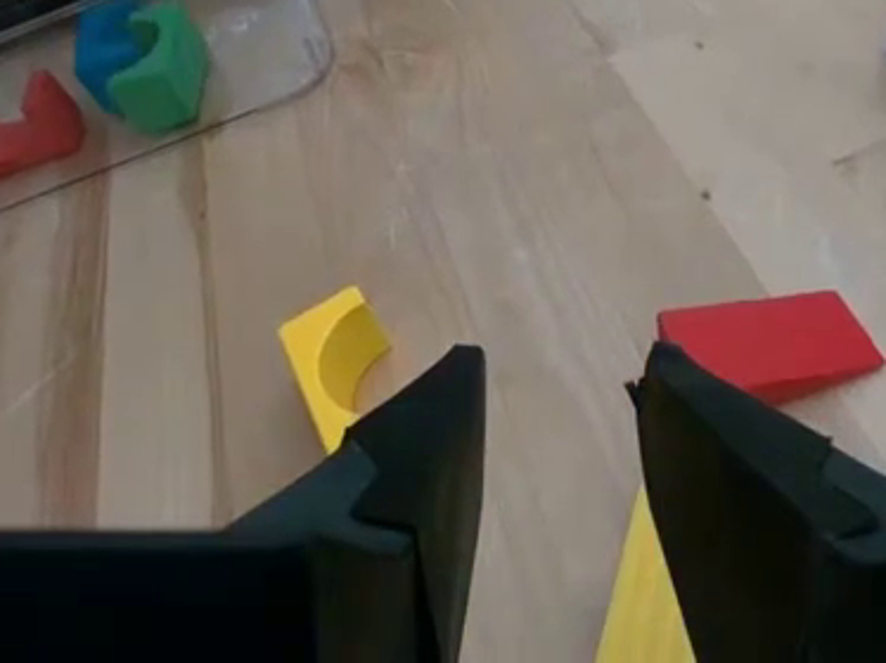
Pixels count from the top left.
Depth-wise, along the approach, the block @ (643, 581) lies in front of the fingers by 0.05 metres.
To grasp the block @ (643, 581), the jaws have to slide right.
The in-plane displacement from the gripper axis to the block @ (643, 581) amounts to 0.03 metres to the right and 0.09 metres down.
